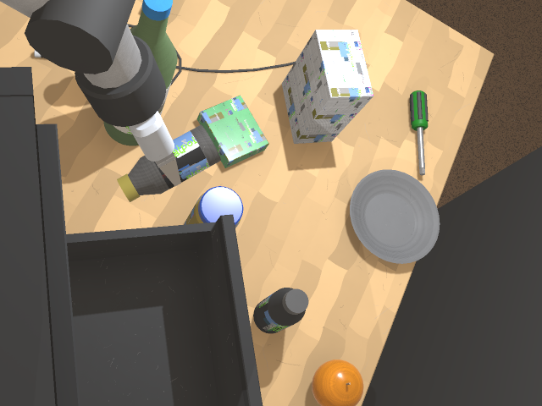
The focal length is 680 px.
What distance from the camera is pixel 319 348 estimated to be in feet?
3.111

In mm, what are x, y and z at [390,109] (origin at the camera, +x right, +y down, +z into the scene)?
(196, -153, 1112)

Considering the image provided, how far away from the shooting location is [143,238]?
0.622m

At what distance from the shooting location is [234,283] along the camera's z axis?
2.003ft

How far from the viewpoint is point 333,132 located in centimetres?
102.2

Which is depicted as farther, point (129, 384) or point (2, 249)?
point (129, 384)

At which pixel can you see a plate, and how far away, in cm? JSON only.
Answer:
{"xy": [395, 216], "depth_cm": 104.5}

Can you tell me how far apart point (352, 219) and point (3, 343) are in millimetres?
723

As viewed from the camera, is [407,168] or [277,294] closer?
[277,294]

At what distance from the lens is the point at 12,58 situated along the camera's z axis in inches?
37.56

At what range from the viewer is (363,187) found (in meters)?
1.031

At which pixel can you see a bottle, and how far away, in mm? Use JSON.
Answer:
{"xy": [280, 309], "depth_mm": 848}

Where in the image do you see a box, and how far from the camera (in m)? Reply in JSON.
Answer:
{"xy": [233, 131], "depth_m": 0.987}

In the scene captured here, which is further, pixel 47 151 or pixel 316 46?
pixel 316 46

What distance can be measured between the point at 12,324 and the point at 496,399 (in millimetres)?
913

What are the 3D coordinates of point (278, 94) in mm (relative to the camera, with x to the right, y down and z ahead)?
(11, -170, 1060)

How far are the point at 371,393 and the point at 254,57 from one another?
0.853 meters

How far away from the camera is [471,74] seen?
1.185 metres

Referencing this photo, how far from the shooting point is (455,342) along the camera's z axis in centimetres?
129.2

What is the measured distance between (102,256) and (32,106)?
0.317 m
